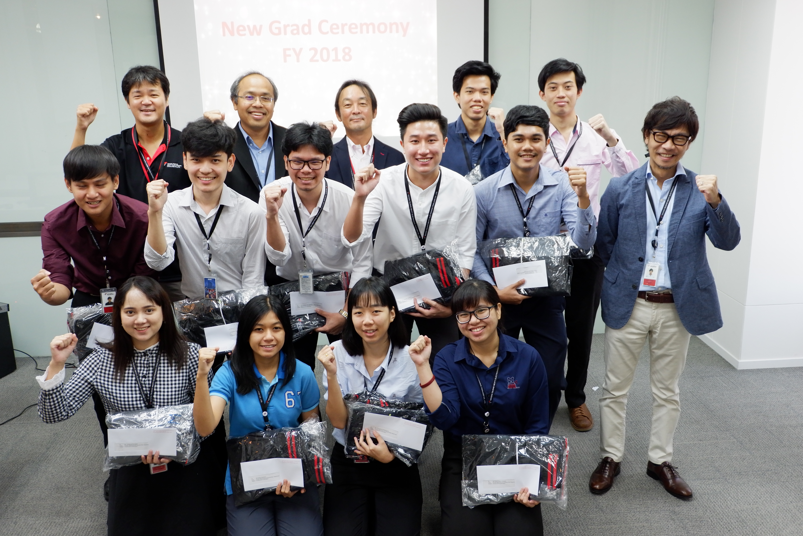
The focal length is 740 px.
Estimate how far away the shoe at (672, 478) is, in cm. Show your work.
Edges: (647, 461), (690, 498)
Real size across the line of sight ≈ 24.6 cm
Size in pixels = √((690 − 647)² + (498 − 461)²) = 57 px
Distance from the camera = focal length × real size / size in pixels = 740 × 24.6 / 57 = 319.4 cm
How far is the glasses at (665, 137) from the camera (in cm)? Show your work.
Edges: (651, 134), (690, 139)
Real size across the line of sight ≈ 15.1 cm
Size in pixels = √((690 − 651)² + (139 − 134)²) = 39 px
Distance from the camera = focal length × real size / size in pixels = 740 × 15.1 / 39 = 286.5 cm
